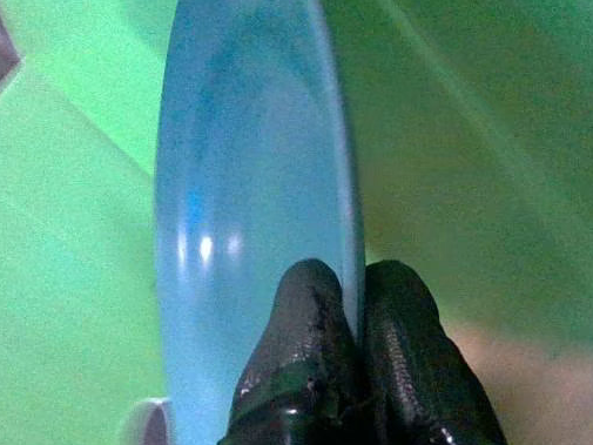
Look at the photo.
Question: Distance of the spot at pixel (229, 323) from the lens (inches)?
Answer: Its depth is about 8.0 in.

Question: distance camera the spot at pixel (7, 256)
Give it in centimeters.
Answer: The spot at pixel (7, 256) sits about 61.0 cm away.

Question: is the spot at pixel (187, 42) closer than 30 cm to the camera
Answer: yep

